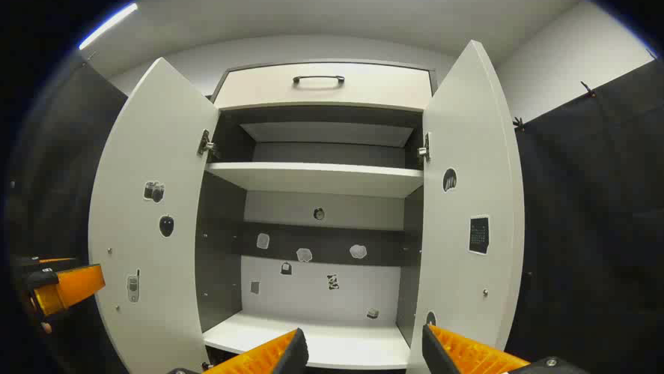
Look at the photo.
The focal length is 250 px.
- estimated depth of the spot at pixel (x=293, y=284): 26.9 in
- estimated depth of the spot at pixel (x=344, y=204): 29.4 in
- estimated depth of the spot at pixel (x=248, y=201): 30.2 in
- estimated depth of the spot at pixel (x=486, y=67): 9.1 in
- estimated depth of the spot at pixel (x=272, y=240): 28.6 in
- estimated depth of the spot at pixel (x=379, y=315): 25.1 in
